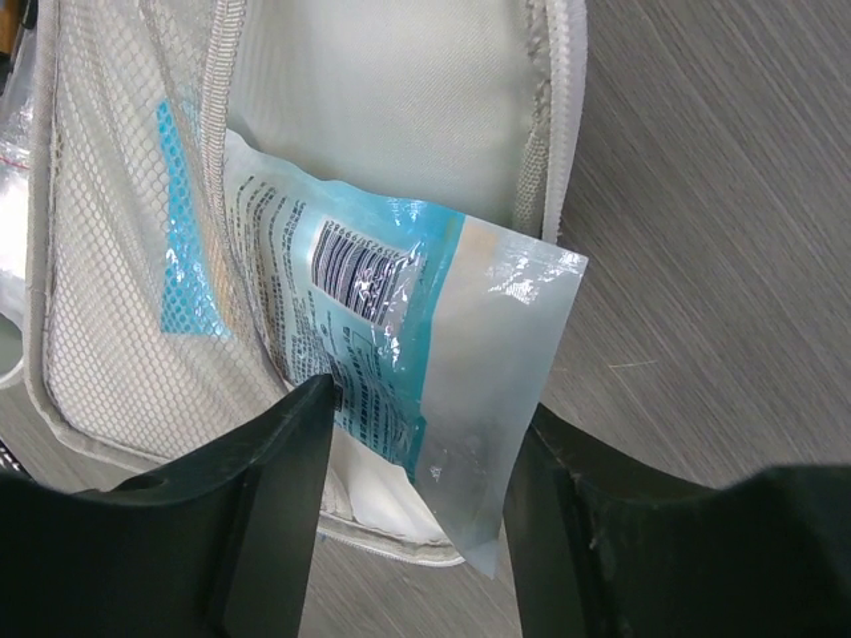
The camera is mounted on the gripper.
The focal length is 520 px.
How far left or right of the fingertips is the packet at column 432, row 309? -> right: 0.5cm
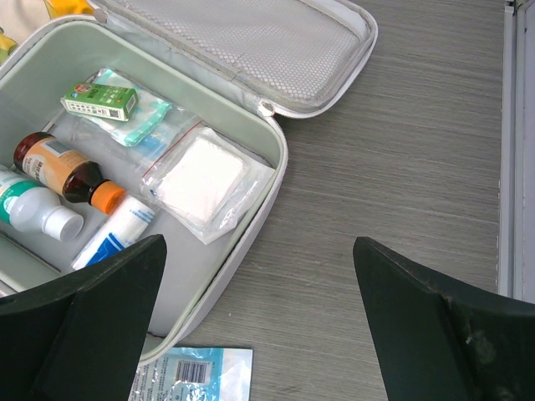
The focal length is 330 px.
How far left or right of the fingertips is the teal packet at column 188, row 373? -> left: 6.5cm
